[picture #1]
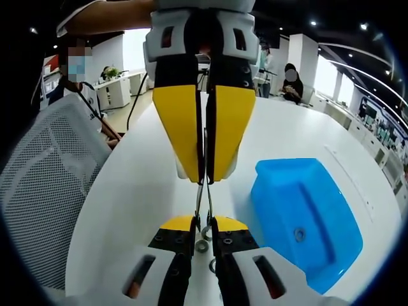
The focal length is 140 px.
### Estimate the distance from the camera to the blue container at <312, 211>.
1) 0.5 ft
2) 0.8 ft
1)

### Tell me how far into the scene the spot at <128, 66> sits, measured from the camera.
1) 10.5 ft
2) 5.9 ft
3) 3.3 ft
1)

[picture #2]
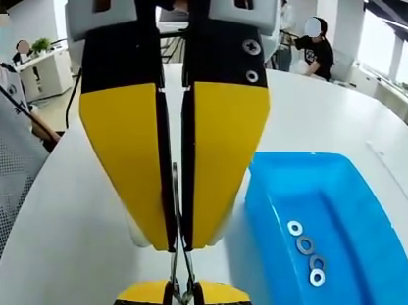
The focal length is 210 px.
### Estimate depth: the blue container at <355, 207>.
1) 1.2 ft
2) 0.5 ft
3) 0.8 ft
2)

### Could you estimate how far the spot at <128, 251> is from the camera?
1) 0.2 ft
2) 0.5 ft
2)

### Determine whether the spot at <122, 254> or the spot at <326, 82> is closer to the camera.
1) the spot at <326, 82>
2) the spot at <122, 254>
2)

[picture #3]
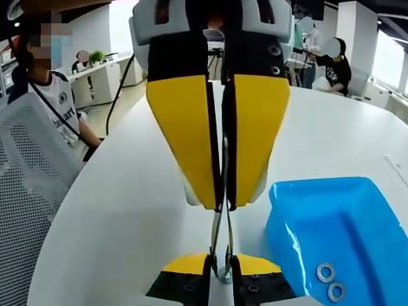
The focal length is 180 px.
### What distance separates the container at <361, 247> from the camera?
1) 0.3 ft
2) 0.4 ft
2)

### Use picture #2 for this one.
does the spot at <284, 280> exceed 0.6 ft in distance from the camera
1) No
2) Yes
1)

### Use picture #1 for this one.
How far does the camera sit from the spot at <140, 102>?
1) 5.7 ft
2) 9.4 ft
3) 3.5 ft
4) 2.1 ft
2)

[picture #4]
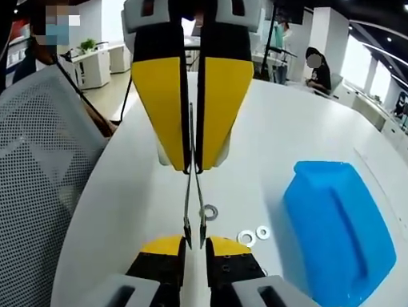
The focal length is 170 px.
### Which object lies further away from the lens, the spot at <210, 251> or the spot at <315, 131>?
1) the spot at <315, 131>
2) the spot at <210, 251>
1)

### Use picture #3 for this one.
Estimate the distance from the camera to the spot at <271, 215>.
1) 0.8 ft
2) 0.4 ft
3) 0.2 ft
2)

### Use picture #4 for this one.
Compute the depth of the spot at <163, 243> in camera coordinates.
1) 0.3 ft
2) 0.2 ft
1)

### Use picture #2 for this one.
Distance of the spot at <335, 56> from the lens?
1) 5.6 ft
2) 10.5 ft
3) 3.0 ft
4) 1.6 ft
1)

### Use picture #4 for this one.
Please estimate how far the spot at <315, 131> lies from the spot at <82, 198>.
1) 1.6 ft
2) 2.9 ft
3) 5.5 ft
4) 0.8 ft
1)

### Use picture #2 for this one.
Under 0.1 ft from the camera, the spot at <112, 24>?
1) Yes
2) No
2)

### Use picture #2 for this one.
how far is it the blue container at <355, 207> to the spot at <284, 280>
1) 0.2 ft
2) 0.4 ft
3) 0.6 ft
2)

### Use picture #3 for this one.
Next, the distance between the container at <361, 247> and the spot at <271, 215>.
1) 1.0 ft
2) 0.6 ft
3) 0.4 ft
3)

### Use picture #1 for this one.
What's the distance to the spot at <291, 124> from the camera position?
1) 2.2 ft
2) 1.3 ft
2)

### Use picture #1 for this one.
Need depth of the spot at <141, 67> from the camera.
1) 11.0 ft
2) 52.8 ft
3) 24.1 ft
1)

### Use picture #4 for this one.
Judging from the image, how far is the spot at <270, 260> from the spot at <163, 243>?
0.4 ft

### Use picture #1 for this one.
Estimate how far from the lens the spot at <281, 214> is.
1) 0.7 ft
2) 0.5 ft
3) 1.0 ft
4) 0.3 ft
4)

